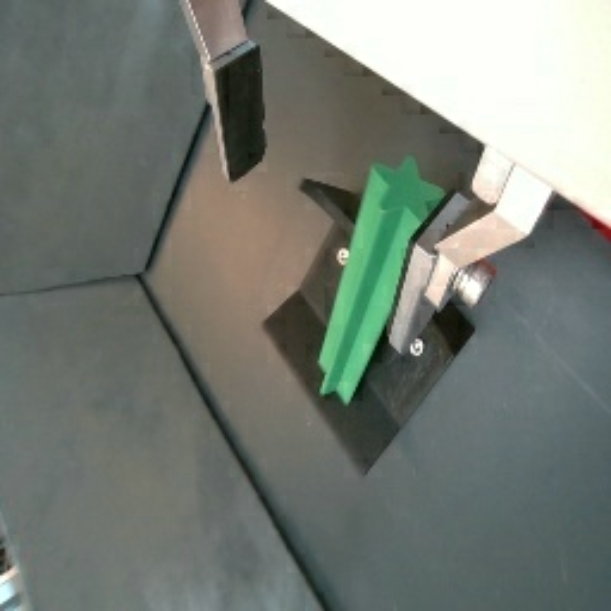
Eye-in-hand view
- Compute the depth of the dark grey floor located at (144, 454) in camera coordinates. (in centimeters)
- 37.7 cm
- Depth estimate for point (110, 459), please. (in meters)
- 0.375 m
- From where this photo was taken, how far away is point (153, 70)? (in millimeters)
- 351 mm
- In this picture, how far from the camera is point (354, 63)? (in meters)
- 0.288 m
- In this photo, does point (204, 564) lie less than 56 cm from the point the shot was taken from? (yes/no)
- yes
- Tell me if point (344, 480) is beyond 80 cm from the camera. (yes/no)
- no
